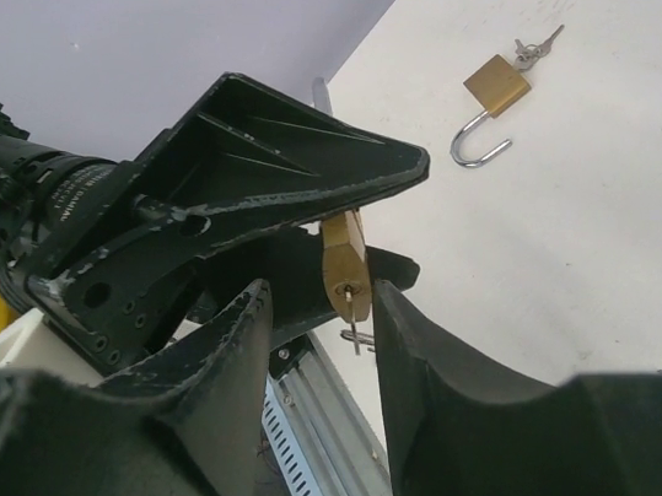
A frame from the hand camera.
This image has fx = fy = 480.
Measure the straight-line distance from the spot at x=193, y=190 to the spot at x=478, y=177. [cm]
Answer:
42.1 centimeters
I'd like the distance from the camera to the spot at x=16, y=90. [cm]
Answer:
64.4 centimeters
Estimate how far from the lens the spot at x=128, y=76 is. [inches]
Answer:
27.5 inches
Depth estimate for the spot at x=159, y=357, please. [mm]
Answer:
87 millimeters
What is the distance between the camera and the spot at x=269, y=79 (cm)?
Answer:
80.2 centimeters
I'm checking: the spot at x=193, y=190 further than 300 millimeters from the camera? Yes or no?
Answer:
No
